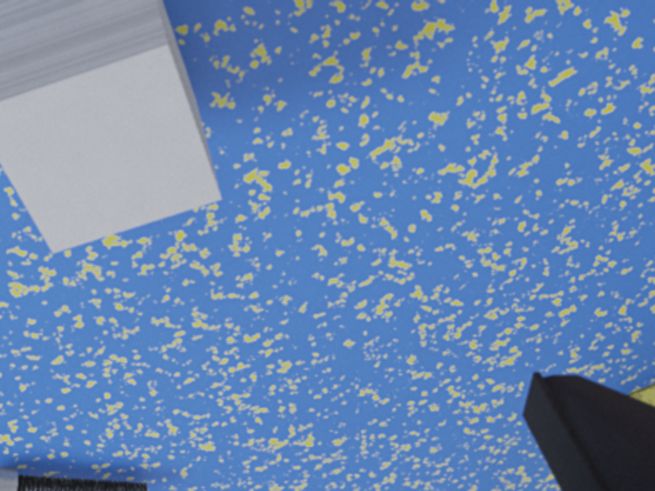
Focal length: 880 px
1. Exercise: find the lateral displacement from the fingertips to the block @ (x=90, y=115). (in m)
left by 0.015
2. Would you say the bolt @ (x=57, y=486) is left or right of the gripper?
left
3. I need to know whether the surface at (x=436, y=370) is less than 0.2 meters from the hand's fingertips.
Yep.
